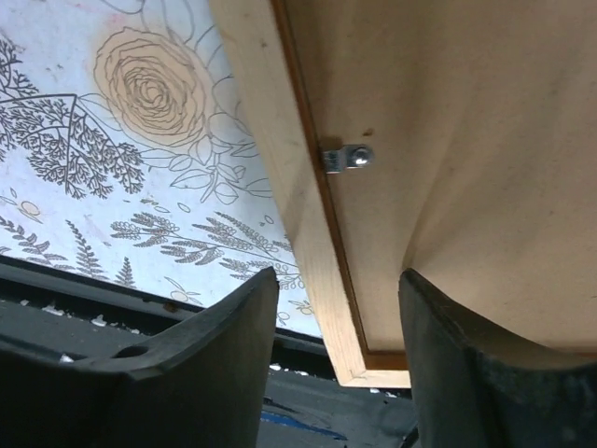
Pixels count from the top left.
the spot at column 9, row 273 depth from viewpoint - 8.8 inches
the spot at column 150, row 335 depth from viewpoint - 9.1 inches
the spot at column 239, row 297 depth from viewpoint - 4.4 inches
the spot at column 266, row 362 depth from viewpoint - 4.8 inches
the spot at column 506, row 43 depth from viewpoint - 3.8 inches
the spot at column 344, row 126 depth from viewpoint - 4.7 inches
true distance the spot at column 344, row 126 to the spot at column 150, row 335 - 6.8 inches
